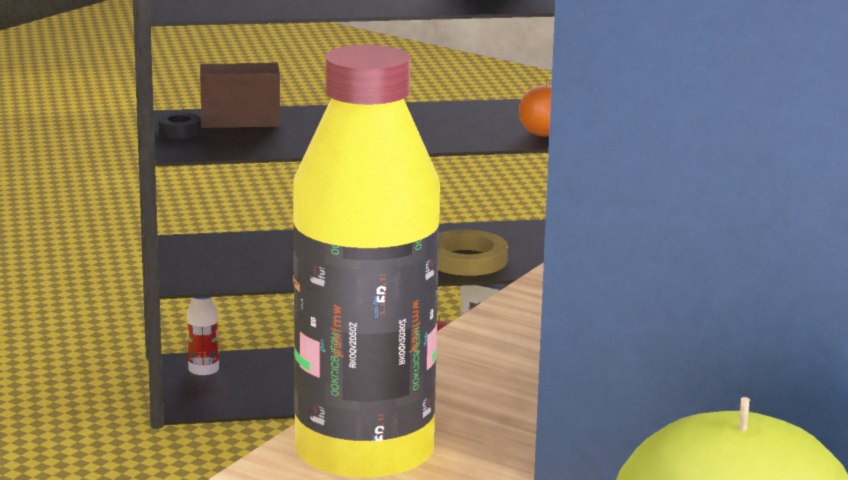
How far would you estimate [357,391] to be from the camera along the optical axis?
0.721 m

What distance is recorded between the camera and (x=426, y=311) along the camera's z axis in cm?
72.3

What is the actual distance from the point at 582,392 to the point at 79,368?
7.433 ft

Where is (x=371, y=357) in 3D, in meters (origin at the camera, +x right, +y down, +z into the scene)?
(-0.019, 0.042, 0.716)

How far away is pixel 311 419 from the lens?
2.409 ft

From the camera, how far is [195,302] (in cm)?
284.7

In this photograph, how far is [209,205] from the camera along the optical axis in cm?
353.4

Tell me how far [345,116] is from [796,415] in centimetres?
18.6

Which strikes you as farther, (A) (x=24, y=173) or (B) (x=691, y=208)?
(A) (x=24, y=173)

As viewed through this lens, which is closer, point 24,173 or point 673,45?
point 673,45

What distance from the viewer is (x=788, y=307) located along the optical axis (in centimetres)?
66.3

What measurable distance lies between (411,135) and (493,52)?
3739mm

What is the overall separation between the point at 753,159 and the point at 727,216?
0.074 feet

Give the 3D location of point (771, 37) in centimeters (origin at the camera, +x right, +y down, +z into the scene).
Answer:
(11.1, -6.5, 63.6)

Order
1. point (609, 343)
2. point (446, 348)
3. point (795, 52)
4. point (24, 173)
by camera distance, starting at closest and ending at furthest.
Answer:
1. point (795, 52)
2. point (609, 343)
3. point (446, 348)
4. point (24, 173)

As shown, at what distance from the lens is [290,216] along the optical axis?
11.452 ft

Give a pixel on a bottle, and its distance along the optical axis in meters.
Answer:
(365, 274), 0.704 meters

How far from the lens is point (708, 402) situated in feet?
2.261
